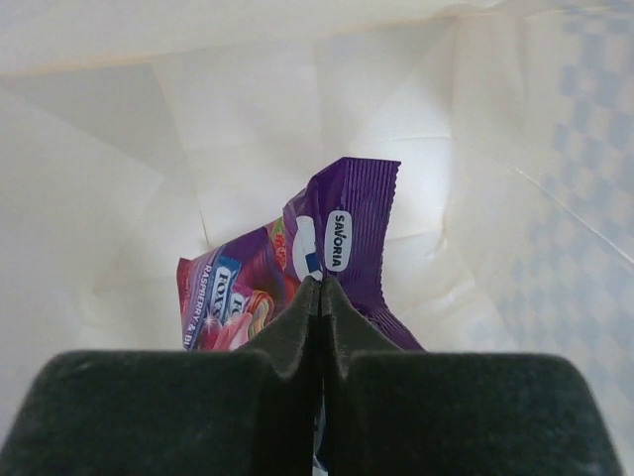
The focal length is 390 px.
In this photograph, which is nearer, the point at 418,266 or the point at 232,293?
the point at 232,293

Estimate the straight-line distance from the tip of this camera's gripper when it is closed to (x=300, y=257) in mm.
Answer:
14

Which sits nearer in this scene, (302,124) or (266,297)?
(266,297)

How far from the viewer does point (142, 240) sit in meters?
0.300

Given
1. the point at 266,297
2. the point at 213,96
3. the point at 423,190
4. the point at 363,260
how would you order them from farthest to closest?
the point at 423,190 → the point at 213,96 → the point at 266,297 → the point at 363,260

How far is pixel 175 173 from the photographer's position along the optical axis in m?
0.304

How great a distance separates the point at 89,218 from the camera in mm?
306

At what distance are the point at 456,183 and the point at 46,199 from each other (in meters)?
0.332

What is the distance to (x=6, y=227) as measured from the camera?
300mm

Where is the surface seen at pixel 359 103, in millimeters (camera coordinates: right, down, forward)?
(26, -102, 284)

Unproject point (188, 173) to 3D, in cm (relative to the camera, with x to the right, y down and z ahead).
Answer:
(-10.5, -5.5, 30.2)

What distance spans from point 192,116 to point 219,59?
46 millimetres

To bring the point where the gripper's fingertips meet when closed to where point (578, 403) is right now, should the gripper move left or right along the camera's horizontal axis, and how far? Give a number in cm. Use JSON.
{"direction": "right", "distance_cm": 2.2}

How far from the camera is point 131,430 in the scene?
0.100 feet

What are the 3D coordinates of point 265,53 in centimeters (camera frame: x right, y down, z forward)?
(-3.8, -12.6, 25.6)

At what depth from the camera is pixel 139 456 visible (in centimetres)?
2.9

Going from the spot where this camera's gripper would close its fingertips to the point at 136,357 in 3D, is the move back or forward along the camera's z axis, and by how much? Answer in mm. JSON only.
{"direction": "back", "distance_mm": 115}

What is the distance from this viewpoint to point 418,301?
11.39 inches

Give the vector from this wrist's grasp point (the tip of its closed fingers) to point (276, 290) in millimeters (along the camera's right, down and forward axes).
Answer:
(-20, 5, 27)

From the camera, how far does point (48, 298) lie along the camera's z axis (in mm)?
281

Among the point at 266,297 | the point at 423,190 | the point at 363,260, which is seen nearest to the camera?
the point at 363,260

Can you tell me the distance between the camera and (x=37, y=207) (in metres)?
0.307

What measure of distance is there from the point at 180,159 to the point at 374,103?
154 mm

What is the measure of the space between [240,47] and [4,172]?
0.222 m

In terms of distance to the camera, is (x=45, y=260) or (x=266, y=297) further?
(x=45, y=260)

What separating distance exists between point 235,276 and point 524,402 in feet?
0.581

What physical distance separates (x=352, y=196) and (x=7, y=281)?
28.6 cm
